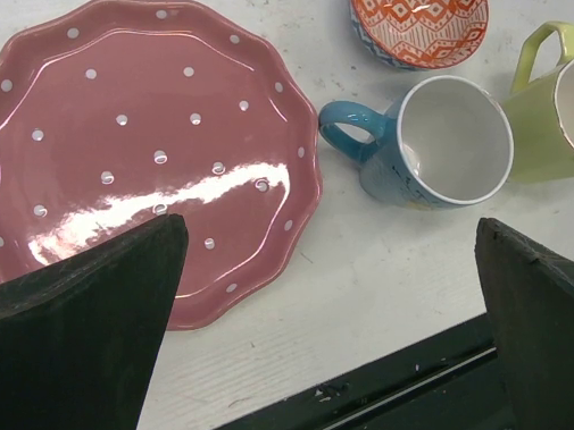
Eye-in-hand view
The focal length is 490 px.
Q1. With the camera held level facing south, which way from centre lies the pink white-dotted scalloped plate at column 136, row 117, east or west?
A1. East.

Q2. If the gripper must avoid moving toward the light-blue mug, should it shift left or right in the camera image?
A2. Left.

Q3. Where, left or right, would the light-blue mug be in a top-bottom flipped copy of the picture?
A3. Right.

